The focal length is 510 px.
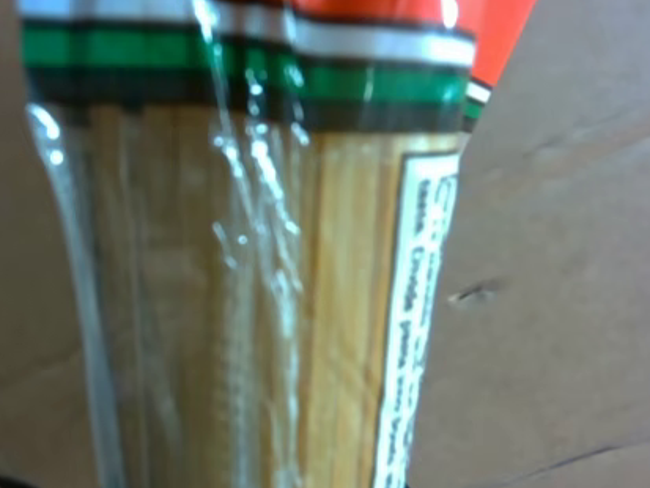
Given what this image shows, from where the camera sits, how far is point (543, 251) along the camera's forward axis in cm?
19.8

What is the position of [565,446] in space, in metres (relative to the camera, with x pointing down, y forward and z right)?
(0.089, 0.236, 0.105)

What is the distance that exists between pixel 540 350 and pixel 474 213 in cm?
6.8

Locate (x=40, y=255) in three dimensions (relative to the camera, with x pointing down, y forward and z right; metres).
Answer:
(0.005, 0.189, -0.112)

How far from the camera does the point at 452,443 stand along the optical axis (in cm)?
23.4

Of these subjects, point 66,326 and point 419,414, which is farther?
point 419,414

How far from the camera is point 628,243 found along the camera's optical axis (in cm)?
19.8

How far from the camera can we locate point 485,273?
7.90 inches

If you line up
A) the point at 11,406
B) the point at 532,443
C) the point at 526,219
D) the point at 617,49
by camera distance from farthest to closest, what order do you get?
the point at 532,443 → the point at 11,406 → the point at 526,219 → the point at 617,49

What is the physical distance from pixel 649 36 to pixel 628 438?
165mm

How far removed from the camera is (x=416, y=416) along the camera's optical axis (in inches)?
8.93

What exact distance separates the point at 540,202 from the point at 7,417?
24.0 centimetres

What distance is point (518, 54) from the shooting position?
170 mm

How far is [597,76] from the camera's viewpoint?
0.17m

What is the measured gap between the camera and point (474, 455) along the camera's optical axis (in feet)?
0.78

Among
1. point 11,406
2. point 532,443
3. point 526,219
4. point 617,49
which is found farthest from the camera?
point 532,443

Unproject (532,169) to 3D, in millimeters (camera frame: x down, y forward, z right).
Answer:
(-26, 185, 71)

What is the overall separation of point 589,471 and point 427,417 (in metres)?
0.08

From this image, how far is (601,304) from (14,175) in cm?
22.8

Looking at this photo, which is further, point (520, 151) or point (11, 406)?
point (11, 406)

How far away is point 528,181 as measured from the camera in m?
0.19

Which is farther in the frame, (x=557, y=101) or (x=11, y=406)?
(x=11, y=406)

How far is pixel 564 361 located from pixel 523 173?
84mm
